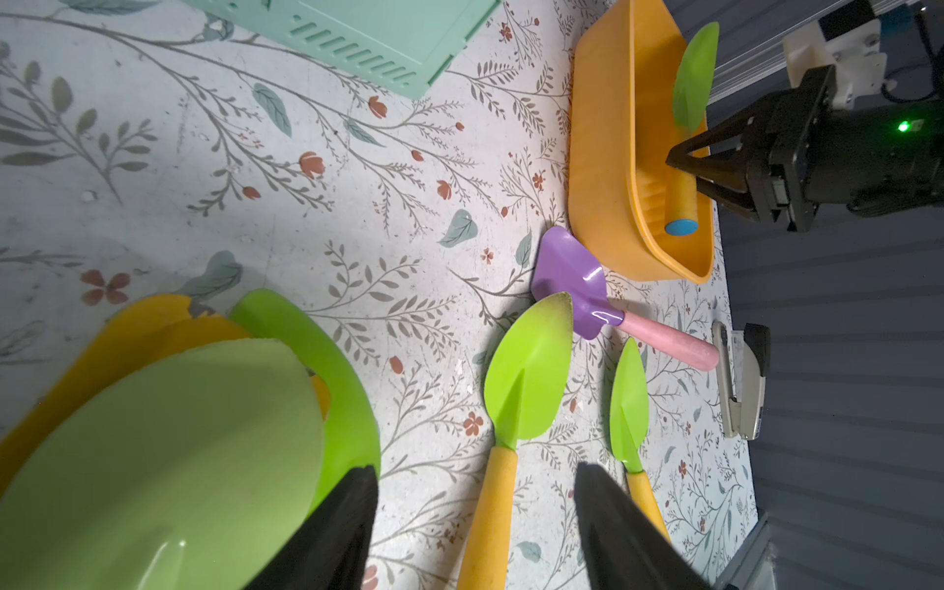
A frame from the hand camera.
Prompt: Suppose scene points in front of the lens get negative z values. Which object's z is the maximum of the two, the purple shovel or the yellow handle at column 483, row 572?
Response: the yellow handle

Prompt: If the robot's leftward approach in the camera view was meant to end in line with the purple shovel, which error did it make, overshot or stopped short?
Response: overshot

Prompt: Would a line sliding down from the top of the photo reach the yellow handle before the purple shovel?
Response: no

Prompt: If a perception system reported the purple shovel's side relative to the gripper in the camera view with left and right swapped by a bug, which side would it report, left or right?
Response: left

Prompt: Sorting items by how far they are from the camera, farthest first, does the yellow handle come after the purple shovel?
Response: yes

